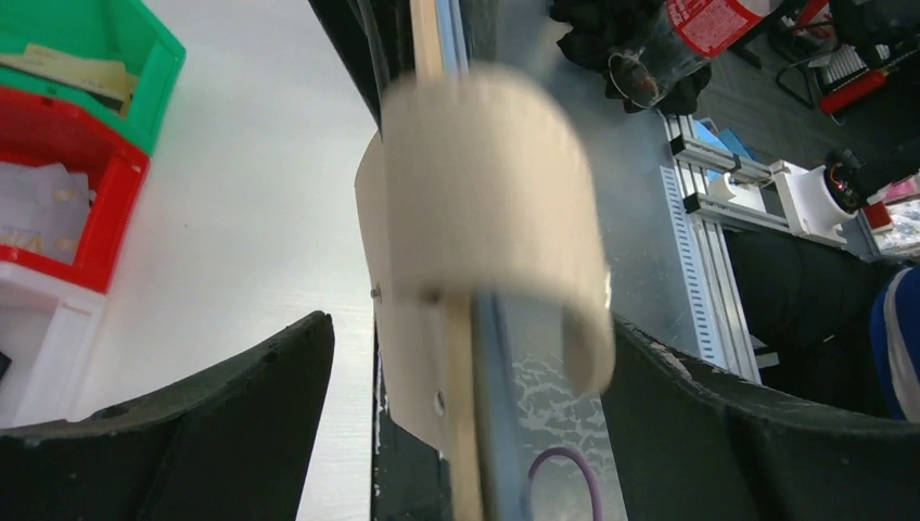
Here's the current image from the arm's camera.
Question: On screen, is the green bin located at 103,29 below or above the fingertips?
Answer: Above.

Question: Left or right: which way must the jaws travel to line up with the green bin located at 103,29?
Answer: Left.

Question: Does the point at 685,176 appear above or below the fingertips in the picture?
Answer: Above.

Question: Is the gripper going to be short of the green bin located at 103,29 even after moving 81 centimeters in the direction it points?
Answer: No.

